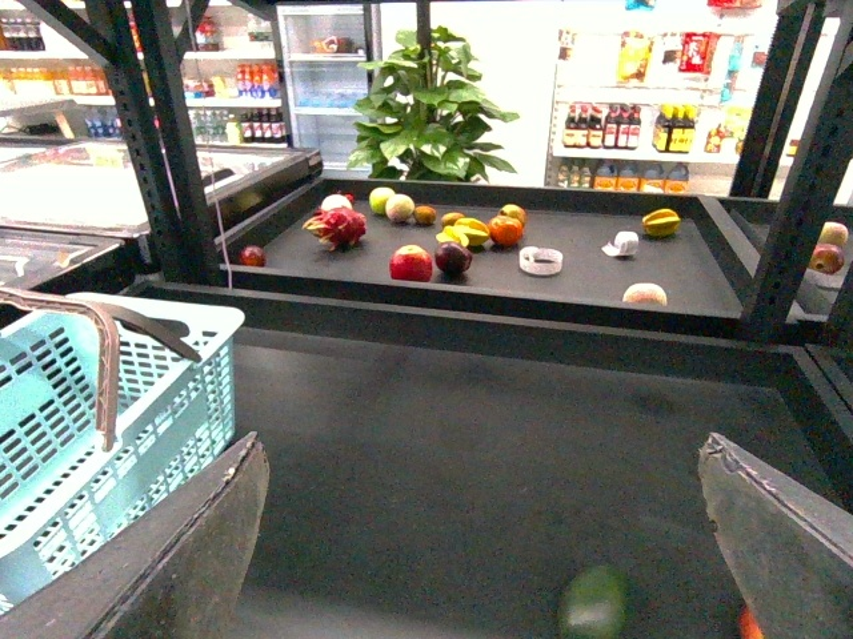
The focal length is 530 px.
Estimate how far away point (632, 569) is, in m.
0.559
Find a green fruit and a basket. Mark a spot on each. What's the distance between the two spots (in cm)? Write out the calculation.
Green fruit: pixel (592, 601), depth: about 48.1 cm
Basket: pixel (133, 426), depth: about 47.4 cm
Gap in the image plane: about 44.5 cm
Depth gap = 48.1 - 47.4 = 0.7 cm
Distance = sqrt(gap in the image plane^2 + depth gap^2) = sqrt(44.5^2 + 0.7^2) = 44.5 cm
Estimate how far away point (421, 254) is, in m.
1.147
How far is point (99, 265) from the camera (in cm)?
95.6
